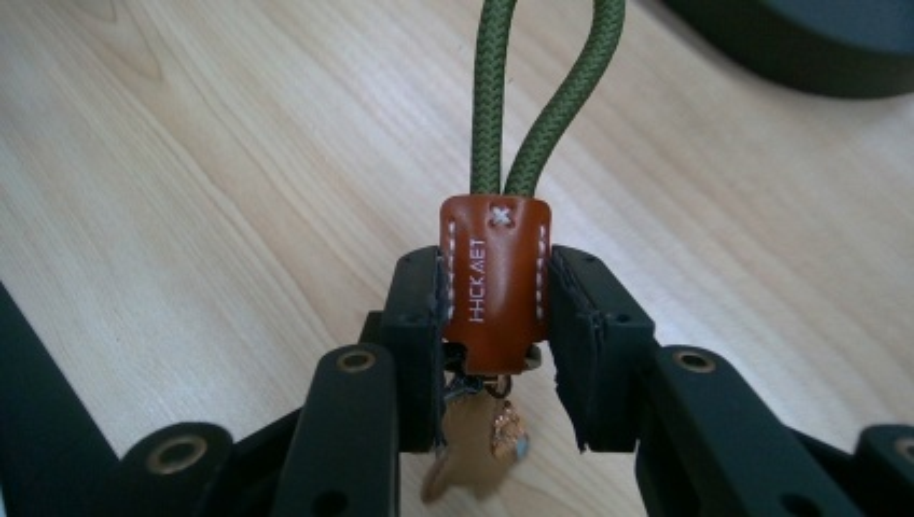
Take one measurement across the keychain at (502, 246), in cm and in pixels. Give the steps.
True size ≈ 2.4 cm
Edges: (441, 233), (549, 256)
Apparent size = sqrt((549 - 441)^2 + (256 - 233)^2) = 110 px
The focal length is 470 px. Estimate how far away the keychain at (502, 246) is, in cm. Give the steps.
Distance = focal length * true size / apparent size = 470 * 2.4 / 110 = 10.3 cm
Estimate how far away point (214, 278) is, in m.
0.184
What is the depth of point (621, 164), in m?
0.187
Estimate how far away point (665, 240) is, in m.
0.180
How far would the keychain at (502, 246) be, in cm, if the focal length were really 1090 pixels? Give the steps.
Distance = focal length * true size / apparent size = 1090 * 2.4 / 110 = 23.8 cm
